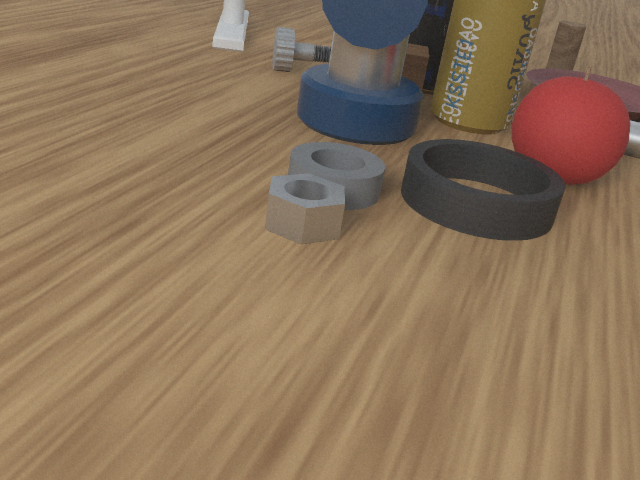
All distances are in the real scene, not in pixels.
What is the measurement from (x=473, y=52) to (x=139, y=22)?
381 millimetres

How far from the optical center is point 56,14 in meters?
0.706

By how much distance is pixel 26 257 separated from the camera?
298mm

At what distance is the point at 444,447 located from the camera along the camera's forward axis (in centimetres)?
23.2

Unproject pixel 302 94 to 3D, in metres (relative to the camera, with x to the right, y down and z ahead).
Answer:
(-0.013, -0.105, 0.499)

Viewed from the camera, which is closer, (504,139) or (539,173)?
(539,173)

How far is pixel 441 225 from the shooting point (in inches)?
15.23

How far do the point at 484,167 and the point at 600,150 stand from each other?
72 mm

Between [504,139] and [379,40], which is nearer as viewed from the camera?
[379,40]

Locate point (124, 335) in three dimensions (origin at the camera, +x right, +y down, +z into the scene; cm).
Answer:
(-7.4, 3.6, 26.1)

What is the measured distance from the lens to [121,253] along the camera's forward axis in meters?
0.312

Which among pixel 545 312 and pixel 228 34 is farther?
pixel 228 34

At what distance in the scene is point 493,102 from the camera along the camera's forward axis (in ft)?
1.742

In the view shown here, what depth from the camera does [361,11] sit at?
0.452m

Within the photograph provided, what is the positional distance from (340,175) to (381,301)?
9.8 centimetres

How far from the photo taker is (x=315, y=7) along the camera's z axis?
3.160 ft

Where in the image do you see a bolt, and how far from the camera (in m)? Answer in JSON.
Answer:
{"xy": [295, 50], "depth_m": 0.621}

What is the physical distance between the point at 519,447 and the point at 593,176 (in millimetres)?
265
